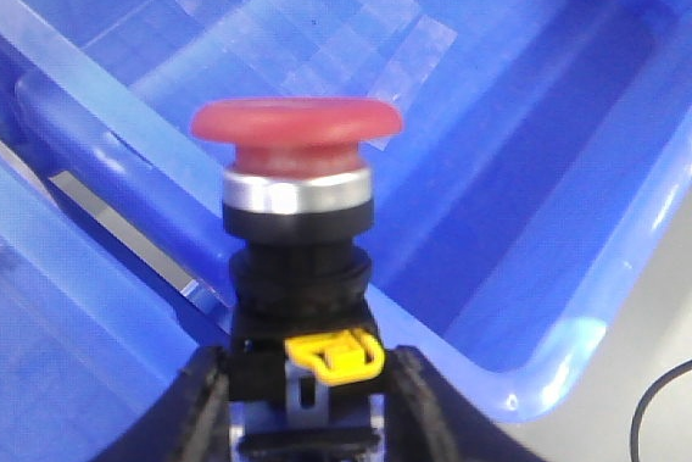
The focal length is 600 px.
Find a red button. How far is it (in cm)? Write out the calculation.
Location: (284, 137)
Opposite edges: (202, 138), (373, 138)
Span in pixels = 373 - 202 = 171 px
True span ~ 3.2 cm
Distance = focal length * true span / span in pixels = 600 * 3.2 / 171 = 11.2 cm
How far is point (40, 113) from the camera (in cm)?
22.3
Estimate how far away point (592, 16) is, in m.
0.481
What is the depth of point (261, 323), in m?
0.117
